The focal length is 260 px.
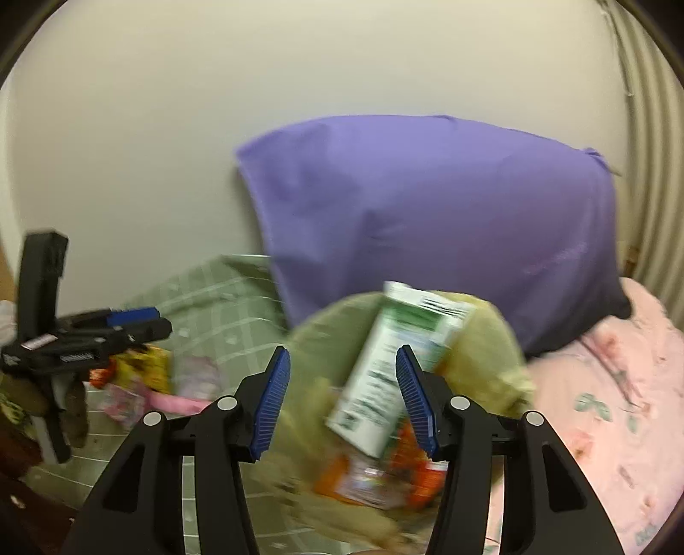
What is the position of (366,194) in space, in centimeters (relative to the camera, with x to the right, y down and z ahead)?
(3.0, -11.6, 31.9)

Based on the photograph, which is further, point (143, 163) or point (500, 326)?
point (143, 163)

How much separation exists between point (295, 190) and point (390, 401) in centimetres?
28.4

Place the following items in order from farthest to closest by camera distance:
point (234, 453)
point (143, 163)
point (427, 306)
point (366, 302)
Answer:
point (143, 163) → point (366, 302) → point (427, 306) → point (234, 453)

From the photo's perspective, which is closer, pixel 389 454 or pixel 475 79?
pixel 389 454

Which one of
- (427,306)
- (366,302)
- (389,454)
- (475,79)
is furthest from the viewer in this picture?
(475,79)

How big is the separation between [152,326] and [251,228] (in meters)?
0.28

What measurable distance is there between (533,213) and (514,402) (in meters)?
0.41

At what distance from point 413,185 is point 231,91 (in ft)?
1.02

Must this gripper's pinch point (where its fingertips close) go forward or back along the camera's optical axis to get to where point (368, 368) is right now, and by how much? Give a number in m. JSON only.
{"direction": "forward", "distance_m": 0.089}

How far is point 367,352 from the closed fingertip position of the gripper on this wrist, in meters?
0.10

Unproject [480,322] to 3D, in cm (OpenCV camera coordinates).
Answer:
(11.5, 3.0, 19.8)

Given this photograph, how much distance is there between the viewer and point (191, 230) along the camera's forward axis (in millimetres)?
386

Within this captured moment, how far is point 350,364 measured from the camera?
10.21 inches

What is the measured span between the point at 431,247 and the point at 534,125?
0.54 m

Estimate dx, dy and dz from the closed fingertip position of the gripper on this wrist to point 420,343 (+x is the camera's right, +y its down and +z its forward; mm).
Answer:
(62, 10, 75)

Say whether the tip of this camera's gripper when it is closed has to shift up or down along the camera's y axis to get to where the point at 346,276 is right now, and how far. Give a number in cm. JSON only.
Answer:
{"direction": "up", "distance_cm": 4.9}

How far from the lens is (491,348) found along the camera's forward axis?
0.589 feet

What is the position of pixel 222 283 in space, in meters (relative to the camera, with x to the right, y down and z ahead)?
(-0.199, -0.004, 0.406)

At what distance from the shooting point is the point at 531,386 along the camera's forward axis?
148 mm

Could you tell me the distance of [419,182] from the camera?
0.33 m

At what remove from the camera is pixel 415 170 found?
0.33 m

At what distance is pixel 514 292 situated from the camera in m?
0.45

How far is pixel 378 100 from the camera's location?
0.36 meters

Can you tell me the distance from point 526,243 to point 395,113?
13.31 inches

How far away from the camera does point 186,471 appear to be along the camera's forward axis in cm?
22.0

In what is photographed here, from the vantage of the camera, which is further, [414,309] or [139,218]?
[139,218]
